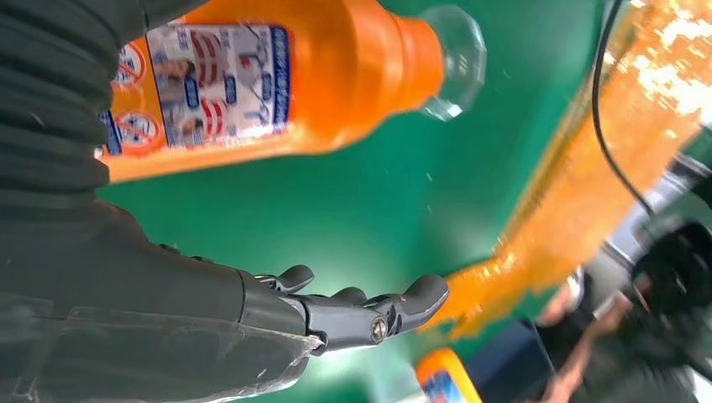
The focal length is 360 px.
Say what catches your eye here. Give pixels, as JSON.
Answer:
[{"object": "bottle", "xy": [278, 75]}]

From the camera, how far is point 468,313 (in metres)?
0.63

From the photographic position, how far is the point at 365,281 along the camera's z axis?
41.6 centimetres

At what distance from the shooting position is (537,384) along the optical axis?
730 mm
